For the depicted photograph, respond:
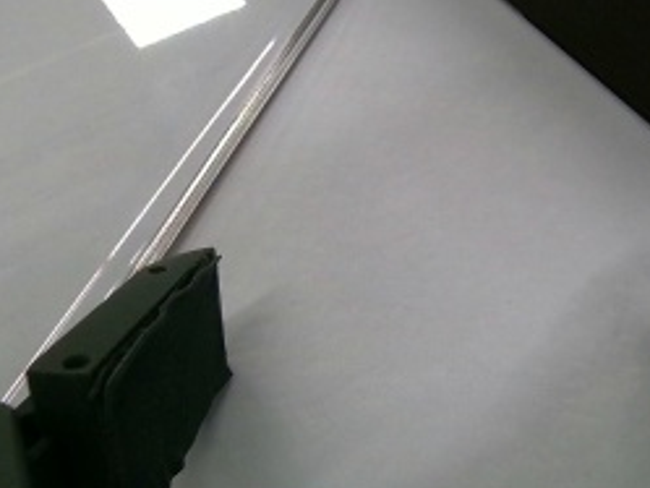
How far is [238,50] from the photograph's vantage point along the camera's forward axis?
5.66 inches

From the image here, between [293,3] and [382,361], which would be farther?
[293,3]

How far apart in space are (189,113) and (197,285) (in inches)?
2.60

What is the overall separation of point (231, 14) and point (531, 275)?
0.102 metres

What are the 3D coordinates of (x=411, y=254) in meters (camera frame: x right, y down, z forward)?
(0.017, 0.002, 0.111)

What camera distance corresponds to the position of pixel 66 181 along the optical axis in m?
0.130

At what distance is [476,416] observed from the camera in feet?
0.310

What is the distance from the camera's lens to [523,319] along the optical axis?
10.2 cm

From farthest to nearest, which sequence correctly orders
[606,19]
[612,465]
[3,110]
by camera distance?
1. [3,110]
2. [606,19]
3. [612,465]

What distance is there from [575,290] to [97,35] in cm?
13.2

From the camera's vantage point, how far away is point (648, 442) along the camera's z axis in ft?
0.291

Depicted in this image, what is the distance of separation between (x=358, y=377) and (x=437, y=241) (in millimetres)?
31

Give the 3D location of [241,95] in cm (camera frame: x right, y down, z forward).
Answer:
(-1.9, -3.5, 13.7)

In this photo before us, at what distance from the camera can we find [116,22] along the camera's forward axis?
15.3 centimetres

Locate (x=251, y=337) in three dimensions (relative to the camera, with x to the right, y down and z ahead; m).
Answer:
(-0.013, 0.017, 0.107)

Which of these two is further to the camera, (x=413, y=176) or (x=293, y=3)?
(x=293, y=3)

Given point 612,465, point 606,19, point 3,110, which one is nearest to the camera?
point 612,465

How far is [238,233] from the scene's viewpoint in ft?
0.387

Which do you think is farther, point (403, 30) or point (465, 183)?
point (403, 30)

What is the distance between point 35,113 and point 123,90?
0.021 metres

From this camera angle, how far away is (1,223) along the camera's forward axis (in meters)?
0.126

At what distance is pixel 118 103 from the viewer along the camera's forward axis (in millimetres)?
139

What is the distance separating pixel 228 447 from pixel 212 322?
0.026 metres
